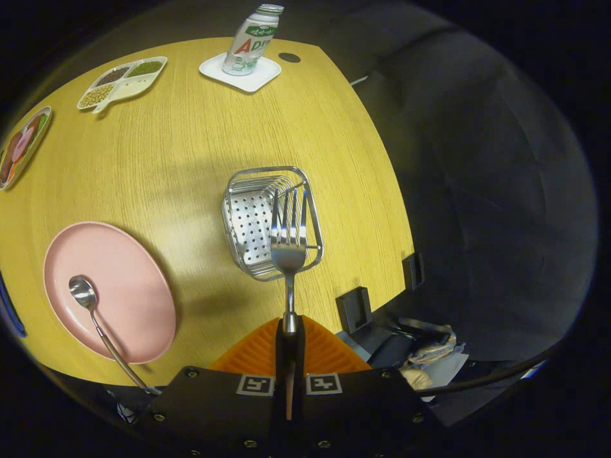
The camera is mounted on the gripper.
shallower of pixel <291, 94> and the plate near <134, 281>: The plate near <134, 281>
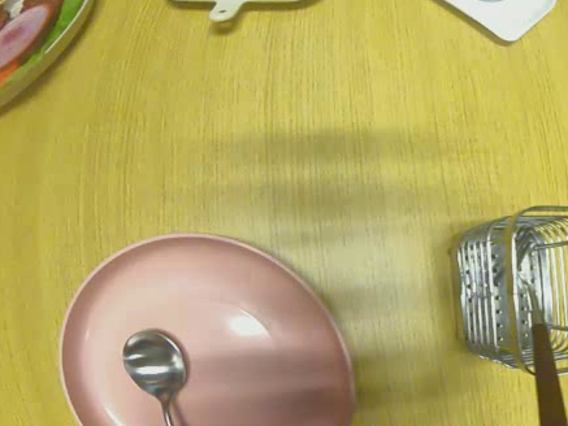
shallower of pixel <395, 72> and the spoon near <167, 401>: The spoon near <167, 401>
